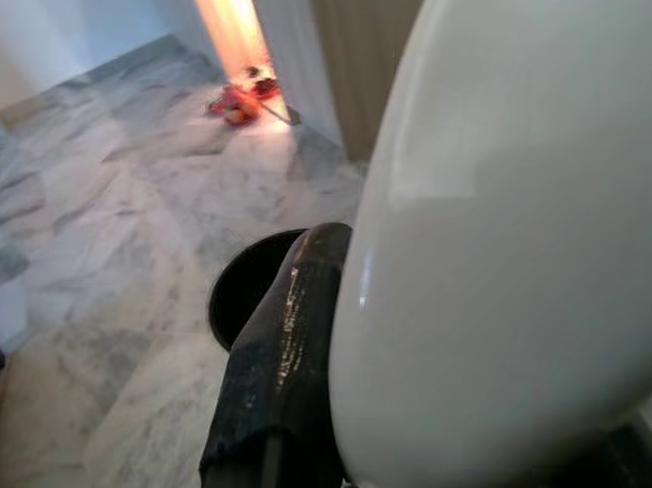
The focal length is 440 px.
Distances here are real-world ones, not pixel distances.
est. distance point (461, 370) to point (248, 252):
30 in
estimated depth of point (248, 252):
32 in
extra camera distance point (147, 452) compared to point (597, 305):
33 in
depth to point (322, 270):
3 in
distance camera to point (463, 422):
3 in
